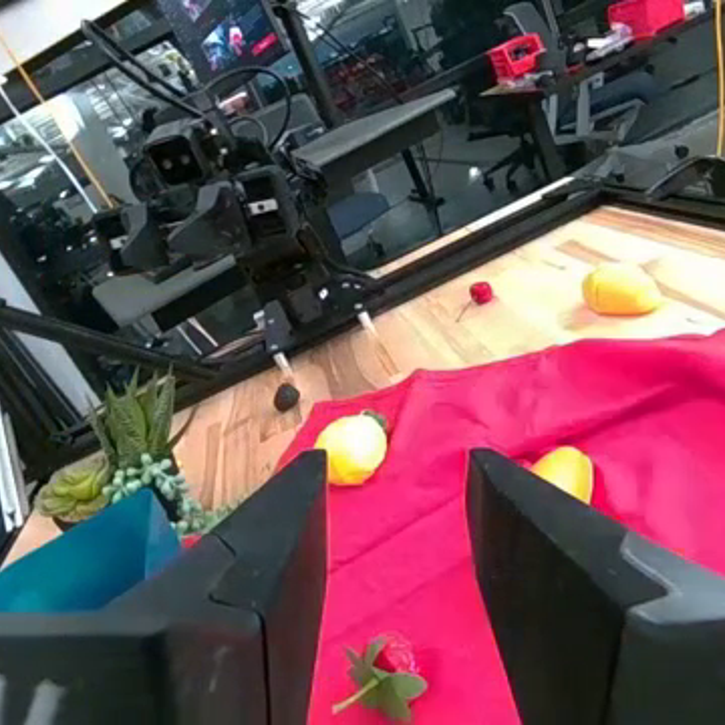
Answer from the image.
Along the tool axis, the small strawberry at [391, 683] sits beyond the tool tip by 116 mm.
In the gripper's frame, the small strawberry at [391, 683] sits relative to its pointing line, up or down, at 170 mm down.
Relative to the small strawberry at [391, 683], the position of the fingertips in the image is higher.
